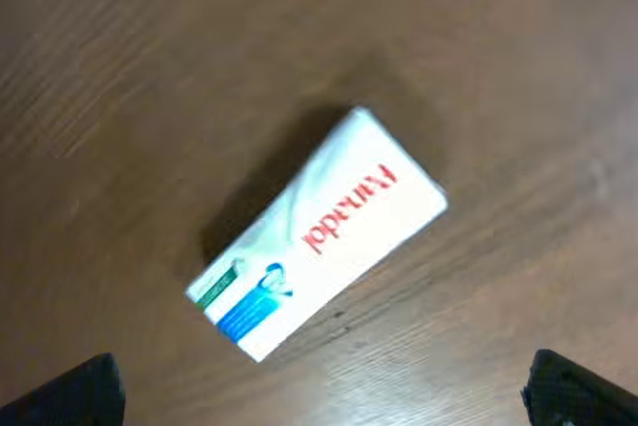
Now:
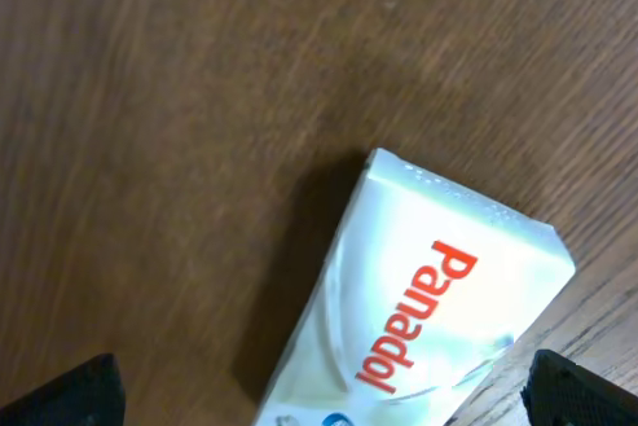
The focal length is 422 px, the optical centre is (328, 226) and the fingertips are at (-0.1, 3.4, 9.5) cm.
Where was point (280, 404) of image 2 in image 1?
[241, 249]
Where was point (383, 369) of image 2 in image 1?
[320, 236]
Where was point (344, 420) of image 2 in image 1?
[280, 269]
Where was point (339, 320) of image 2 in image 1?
[306, 197]
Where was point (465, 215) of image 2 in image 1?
[401, 154]
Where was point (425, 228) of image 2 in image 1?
[378, 153]
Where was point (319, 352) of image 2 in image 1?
[285, 215]
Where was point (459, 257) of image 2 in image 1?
[390, 176]
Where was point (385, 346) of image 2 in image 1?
[327, 221]
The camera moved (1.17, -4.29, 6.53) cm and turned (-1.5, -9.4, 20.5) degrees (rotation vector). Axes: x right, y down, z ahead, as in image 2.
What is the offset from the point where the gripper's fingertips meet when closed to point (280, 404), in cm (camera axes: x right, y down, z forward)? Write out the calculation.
Match in image 1: (241, 249)
Lens distortion: small
Without the rotation = (241, 249) rotated by (1.5, 9.4, -20.5) degrees = (321, 254)
Disparity in y = 254 − 404 = -150 px
Pixels from centre = 254 − 226 = 28 px
Depth = (focal length × move down − pixels from centre × move ahead) / disparity = (422 × (-4.29) − 28 × 6.53) / (-150) = (-1810.38 − 182.84) / (-150) = -1993.22 / (-150) = 13.3 cm
Right of the camera = (x − centre x) × depth / focal length = (280 − 328) × 13.3 / 422 = -1.5 cm
Down from the camera = (y − centre y) × depth / focal length = (404 − 226) × 13.3 / 422 = 5.6 cm
Offset = (right, down, depth) − fingertips = (-1.5, 5.6, 13.3) − (-0.1, 3.4, 9.5) = (-1.4, 2.2, 3.8) cm
Is that point where the fingertips would close? no
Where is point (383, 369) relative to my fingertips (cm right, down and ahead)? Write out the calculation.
Match in image 1: (320, 236)
Lens distortion: small
Without the rotation = (320, 236) rotated by (1.5, 9.4, -20.5) degrees = (390, 215)
Disparity in y = 215 − 369 = -154 px
Pixels from centre = 215 − 226 = -11 px
Depth = (focal length × move down − pixels from centre × move ahead) / disparity = (422 × (-4.29) − (-11) × 6.53) / (-154) = (-1810.38 − (-71.83)) / (-154) = -1738.55 / (-154) = 11.3 cm
Right of the camera = (x − centre x) × depth / focal length = (383 − 328) × 11.3 / 422 = 1.5 cm
Down from the camera = (y − centre y) × depth / focal length = (369 − 226) × 11.3 / 422 = 3.8 cm
Offset = (right, down, depth) − fingertips = (1.5, 3.8, 11.3) − (-0.1, 3.4, 9.5) = (1.6, 0.4, 1.8) cm
Is that point where the fingertips would close? maybe
